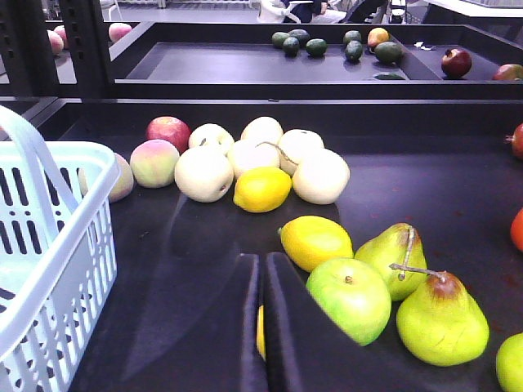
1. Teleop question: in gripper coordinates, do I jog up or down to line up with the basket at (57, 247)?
down
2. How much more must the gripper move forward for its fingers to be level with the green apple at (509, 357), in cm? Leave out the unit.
16.1
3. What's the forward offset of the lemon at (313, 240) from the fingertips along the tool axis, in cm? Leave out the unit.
29.7
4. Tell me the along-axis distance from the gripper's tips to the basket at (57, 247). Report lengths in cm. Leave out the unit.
14.6
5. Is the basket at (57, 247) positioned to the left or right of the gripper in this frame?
left
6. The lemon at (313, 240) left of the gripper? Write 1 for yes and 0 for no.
0
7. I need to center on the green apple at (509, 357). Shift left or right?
right
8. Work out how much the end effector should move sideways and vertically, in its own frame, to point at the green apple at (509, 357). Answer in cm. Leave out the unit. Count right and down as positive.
(21.0, 18.5)
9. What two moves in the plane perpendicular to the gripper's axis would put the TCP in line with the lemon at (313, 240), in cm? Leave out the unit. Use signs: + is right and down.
(6.3, 15.0)
